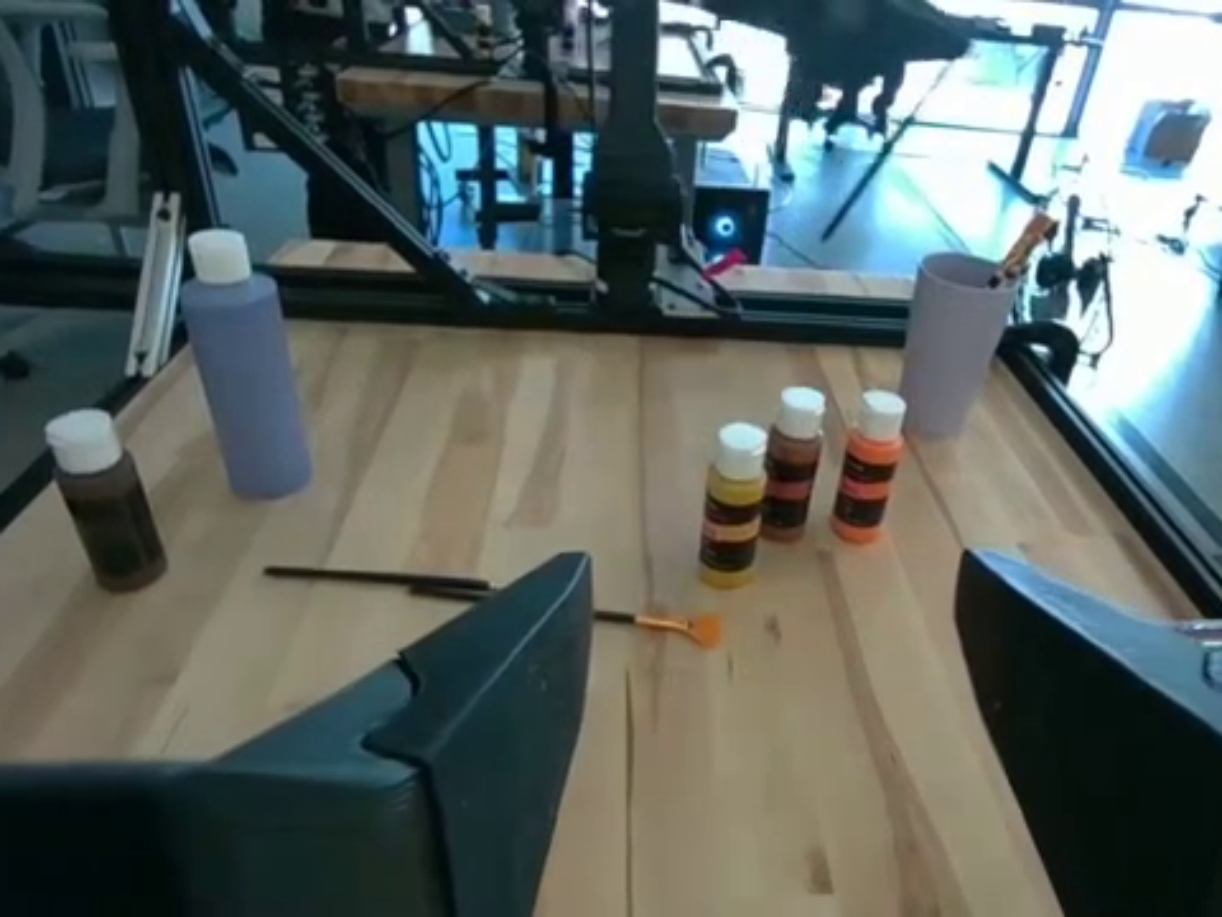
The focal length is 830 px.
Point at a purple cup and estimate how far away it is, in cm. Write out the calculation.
Location: (961, 309)
Endpoints: (936, 437), (972, 257)
Apparent size = √((972 - 936)² + (437 - 257)²) = 184 px
Real size ≈ 14.3 cm
Distance from the camera = focal length × real size / apparent size = 830 × 14.3 / 184 = 64.5 cm
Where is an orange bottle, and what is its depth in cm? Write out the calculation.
Location: (877, 444)
Endpoints: (854, 542), (886, 393)
Apparent size = √((886 - 854)² + (542 - 393)²) = 152 px
Real size ≈ 10.1 cm
Distance from the camera = focal length × real size / apparent size = 830 × 10.1 / 152 = 55.2 cm
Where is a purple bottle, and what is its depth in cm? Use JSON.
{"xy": [230, 296], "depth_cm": 45.4}
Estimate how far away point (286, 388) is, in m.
0.499
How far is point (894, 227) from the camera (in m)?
3.498
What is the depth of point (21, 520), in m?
0.483
